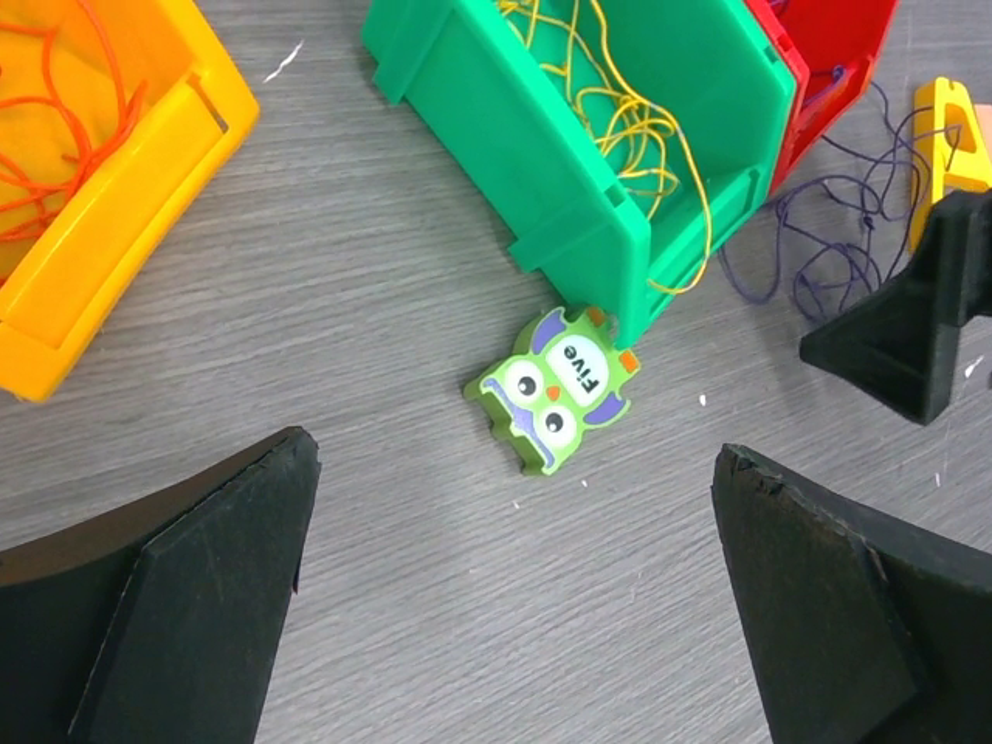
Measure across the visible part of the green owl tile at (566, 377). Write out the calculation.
Real size ≈ 6.5 cm
Opposite edges: (496, 436), (611, 340)
Size in the image = √((611 − 496)² + (436 − 340)²) = 150 px
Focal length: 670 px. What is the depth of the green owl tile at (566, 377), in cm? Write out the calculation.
Depth = focal length × real size / size in the image = 670 × 6.5 / 150 = 29.0 cm
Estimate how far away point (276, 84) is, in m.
0.264
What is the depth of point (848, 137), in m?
0.420
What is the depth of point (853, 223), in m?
0.409
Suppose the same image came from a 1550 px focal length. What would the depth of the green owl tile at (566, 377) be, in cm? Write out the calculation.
Depth = focal length × real size / size in the image = 1550 × 6.5 / 150 = 67.2 cm
